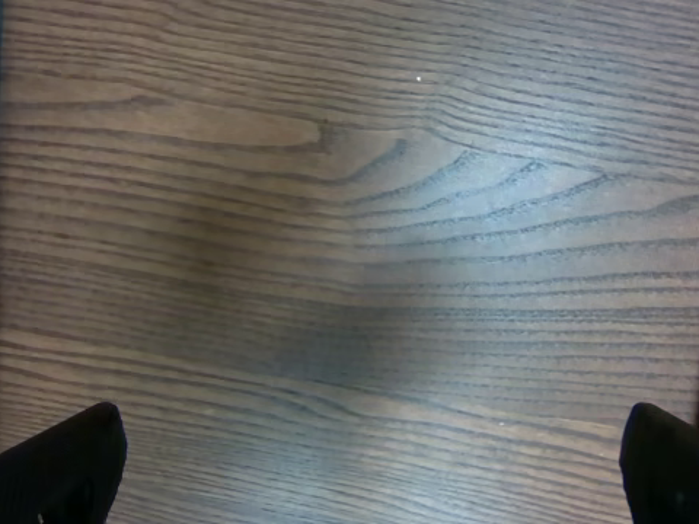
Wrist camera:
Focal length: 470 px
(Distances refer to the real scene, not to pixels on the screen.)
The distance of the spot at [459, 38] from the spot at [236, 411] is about 21 centimetres.
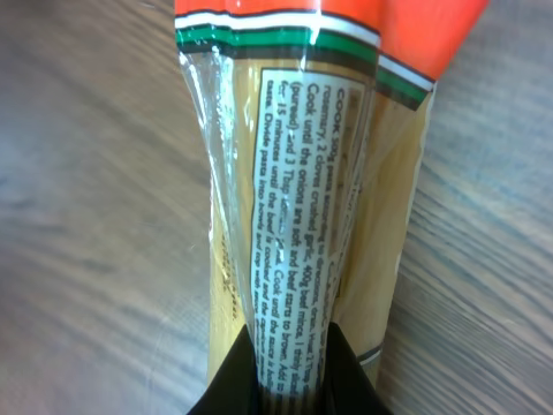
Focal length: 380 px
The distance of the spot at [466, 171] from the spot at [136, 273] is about 21 centimetres.
